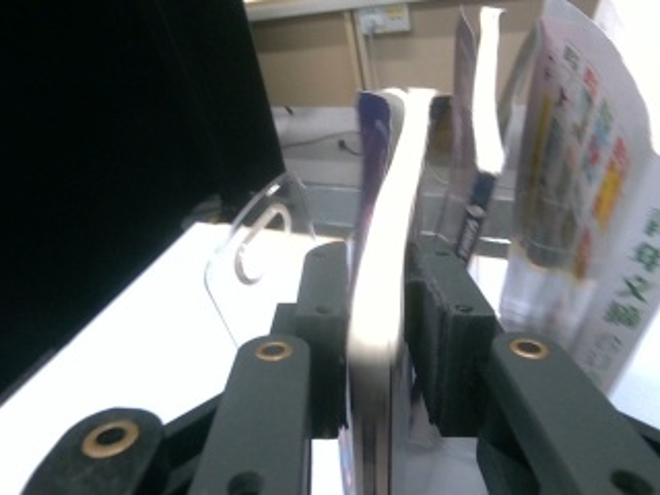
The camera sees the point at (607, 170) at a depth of 15 centimeters.
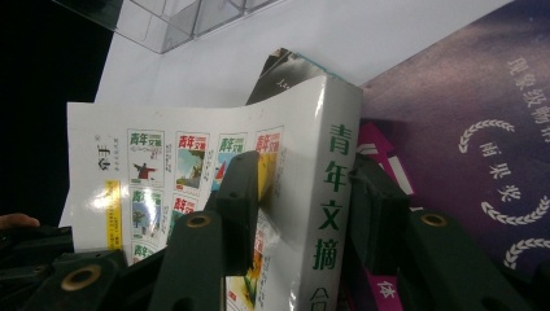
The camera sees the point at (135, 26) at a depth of 31 centimeters.
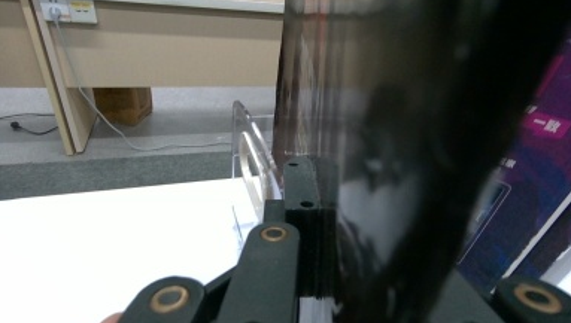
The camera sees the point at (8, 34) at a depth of 118 centimeters.
